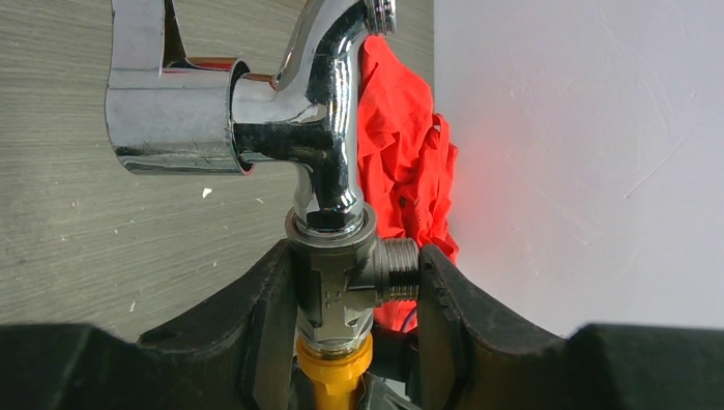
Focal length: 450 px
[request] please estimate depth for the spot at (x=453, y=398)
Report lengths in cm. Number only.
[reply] 7.3
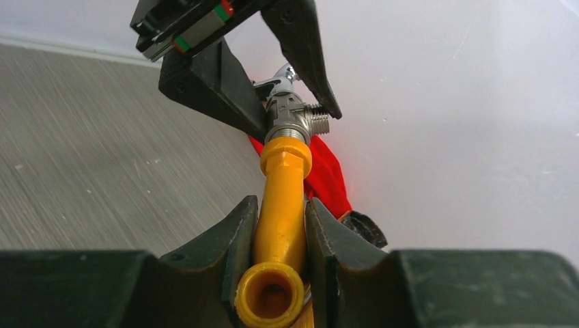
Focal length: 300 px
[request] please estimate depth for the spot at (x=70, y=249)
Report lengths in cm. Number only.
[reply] 29.5
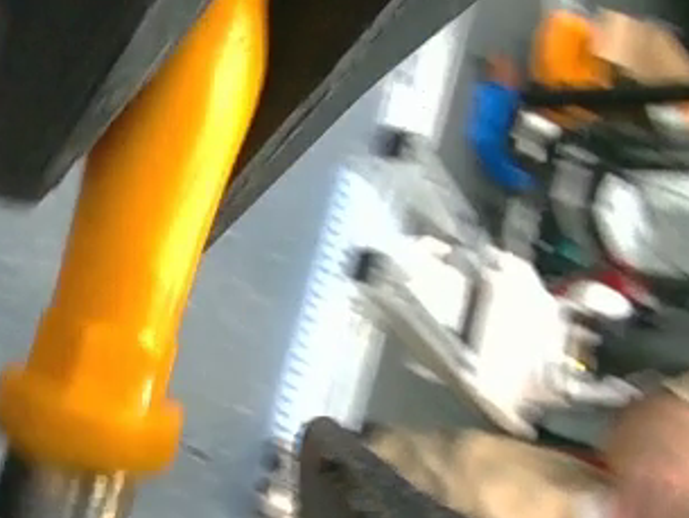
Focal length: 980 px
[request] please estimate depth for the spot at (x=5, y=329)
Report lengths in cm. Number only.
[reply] 48.8
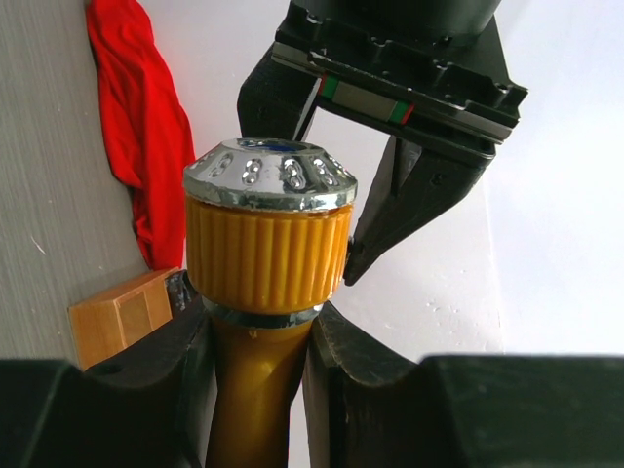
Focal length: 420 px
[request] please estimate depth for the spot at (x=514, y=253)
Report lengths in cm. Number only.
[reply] 77.4
